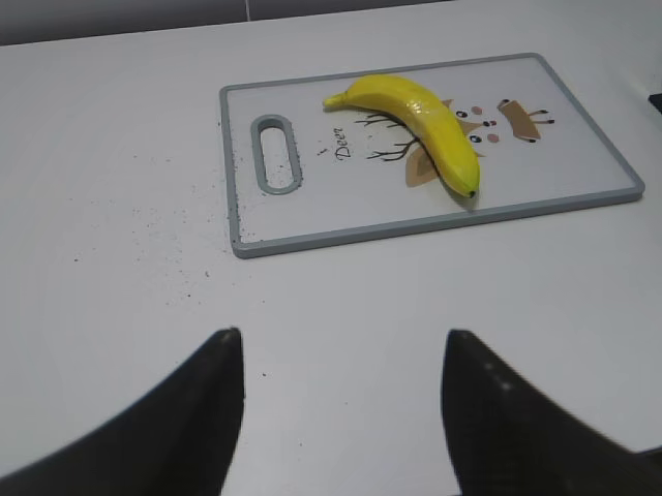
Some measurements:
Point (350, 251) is 0 cm above the table.
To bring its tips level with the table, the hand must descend 22 cm.
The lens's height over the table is 33 cm.
